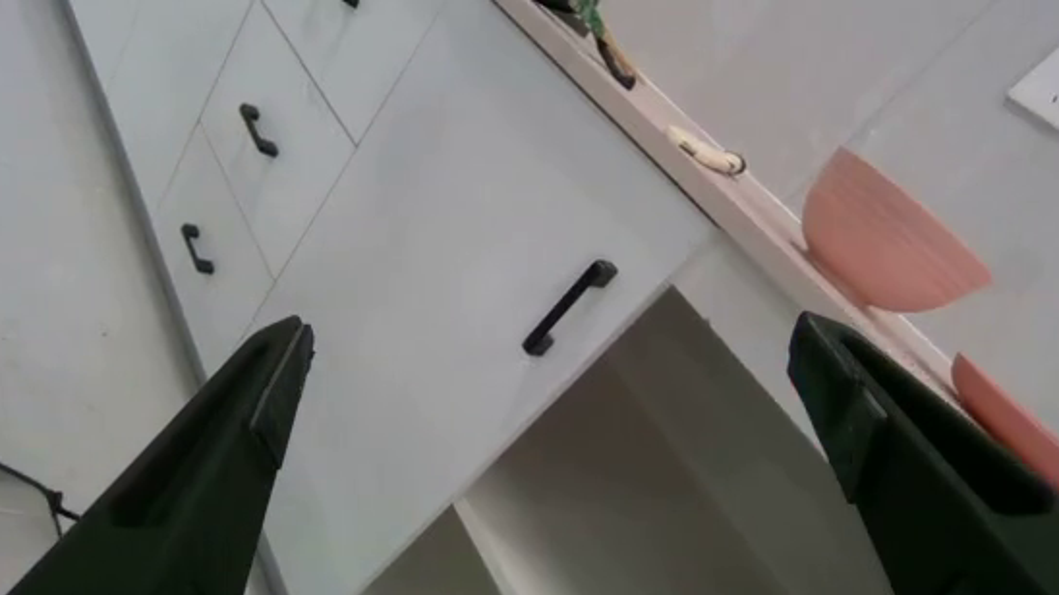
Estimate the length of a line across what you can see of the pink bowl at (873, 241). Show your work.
Actual size ≈ 12.8 cm
Endpoints: (812, 189), (945, 303)
Apparent size = sqrt((945 - 812)^2 + (303 - 189)^2) = 175 px
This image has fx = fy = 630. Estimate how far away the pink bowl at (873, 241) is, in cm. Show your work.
Distance = focal length * actual size / apparent size = 630 * 12.8 / 175 = 46.1 cm
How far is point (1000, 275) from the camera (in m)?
0.81
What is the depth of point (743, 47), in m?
1.07
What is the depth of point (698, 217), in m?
0.46
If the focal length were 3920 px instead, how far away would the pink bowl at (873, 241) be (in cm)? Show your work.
Distance = focal length * actual size / apparent size = 3920 * 12.8 / 175 = 286.7 cm
